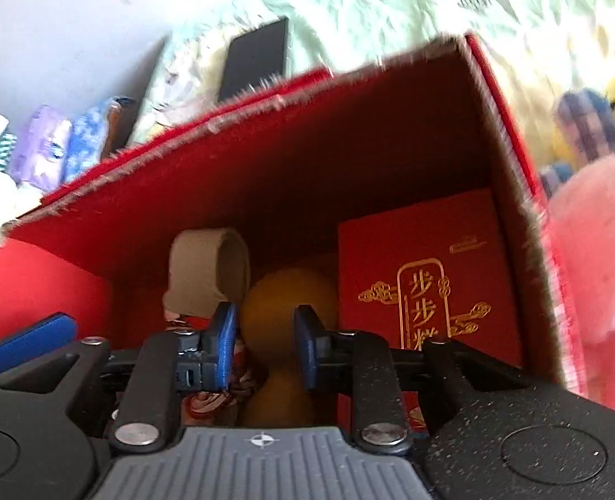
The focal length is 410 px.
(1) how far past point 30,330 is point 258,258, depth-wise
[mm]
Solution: Point 258,258 sits deeper in the scene than point 30,330, by 90 millimeters.
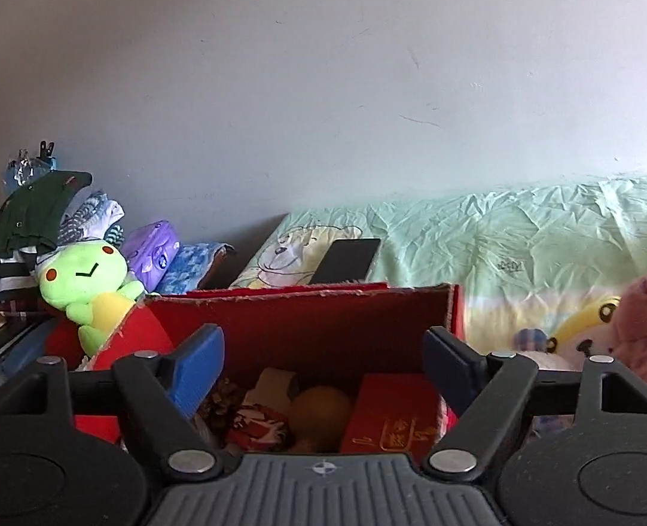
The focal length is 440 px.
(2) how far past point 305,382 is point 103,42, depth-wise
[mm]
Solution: Point 103,42 sits deeper in the scene than point 305,382, by 299 millimeters.
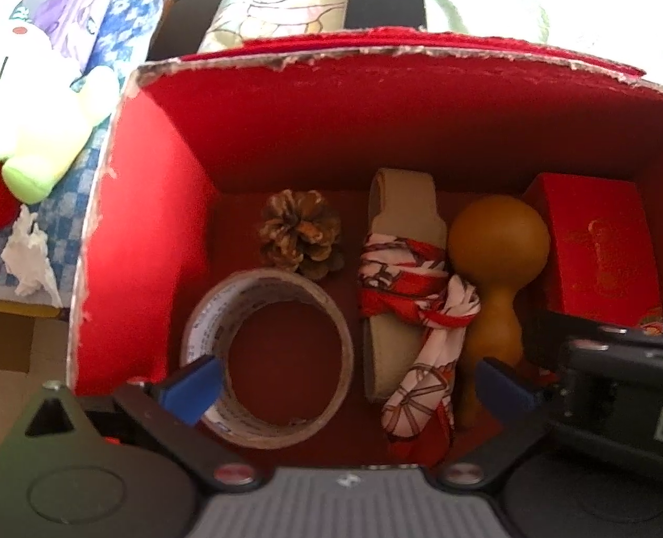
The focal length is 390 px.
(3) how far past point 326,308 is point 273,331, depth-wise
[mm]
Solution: Point 273,331 sits deeper in the scene than point 326,308, by 58 millimeters.
